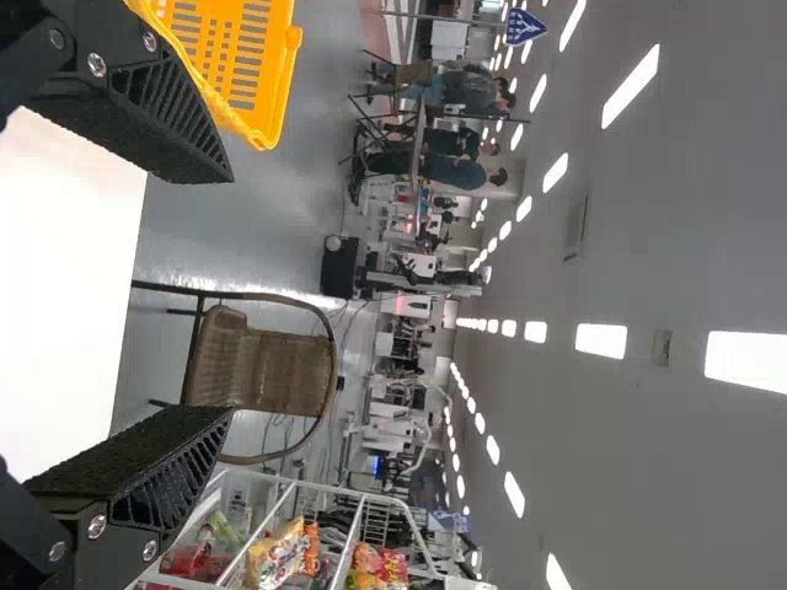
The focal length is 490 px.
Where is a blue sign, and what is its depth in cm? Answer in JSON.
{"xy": [523, 27], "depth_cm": 572.4}
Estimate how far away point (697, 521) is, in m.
2.733
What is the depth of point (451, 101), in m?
5.457
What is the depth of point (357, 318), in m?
7.185
